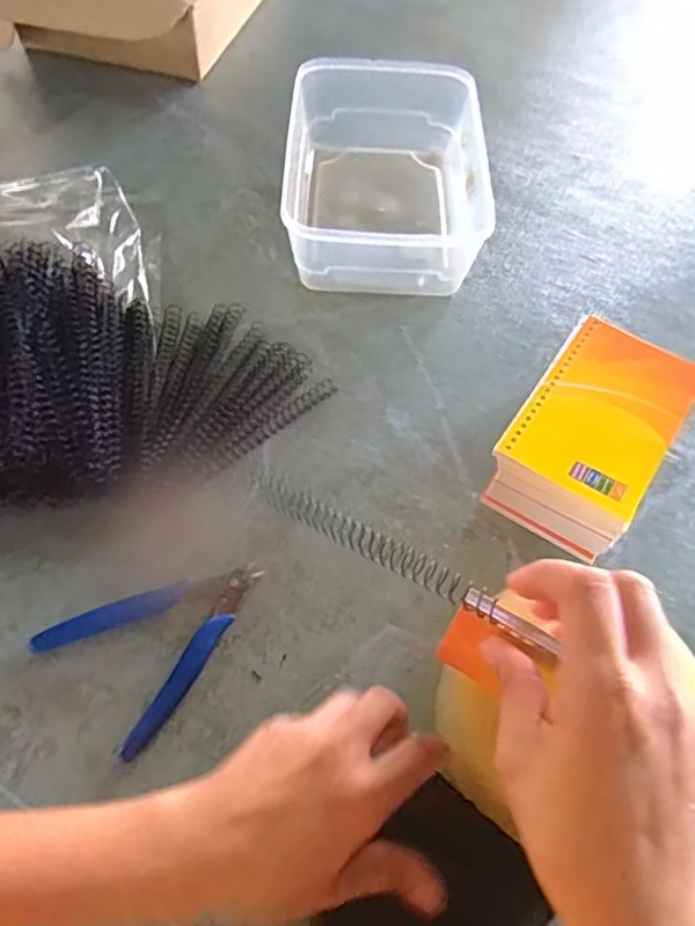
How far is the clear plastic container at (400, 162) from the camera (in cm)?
58.7
